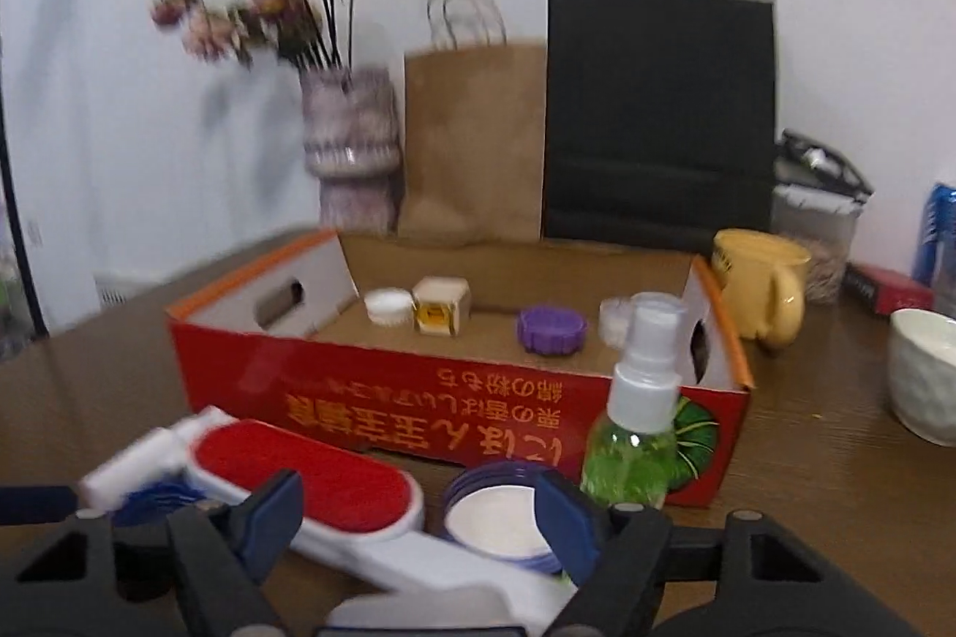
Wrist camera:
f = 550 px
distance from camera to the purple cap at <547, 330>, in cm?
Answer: 39.7 cm
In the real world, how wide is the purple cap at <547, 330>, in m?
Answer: 0.053 m
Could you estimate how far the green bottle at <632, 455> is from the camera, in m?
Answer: 0.168 m
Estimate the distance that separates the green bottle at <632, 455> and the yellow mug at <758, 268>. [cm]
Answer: 32.5 cm
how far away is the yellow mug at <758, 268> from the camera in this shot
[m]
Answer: 0.391 m
